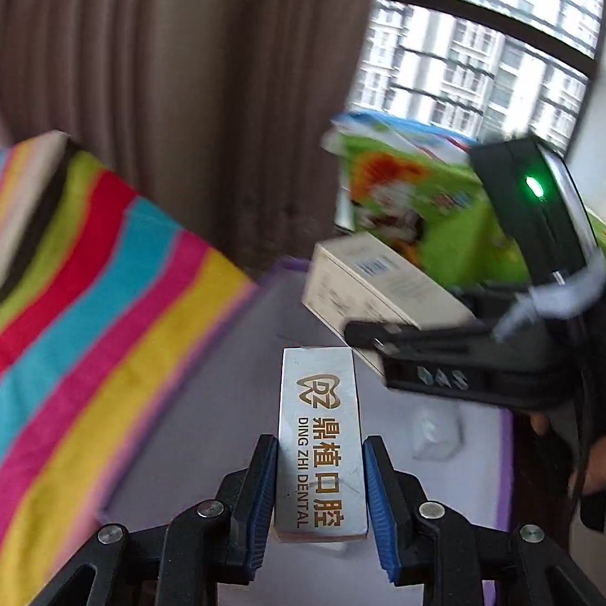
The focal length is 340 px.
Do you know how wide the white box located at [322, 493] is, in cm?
2.8 centimeters

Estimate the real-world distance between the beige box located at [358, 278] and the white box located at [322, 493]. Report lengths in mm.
112 millimeters

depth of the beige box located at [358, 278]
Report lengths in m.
0.175 meters

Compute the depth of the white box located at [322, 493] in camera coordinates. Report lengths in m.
0.104 meters

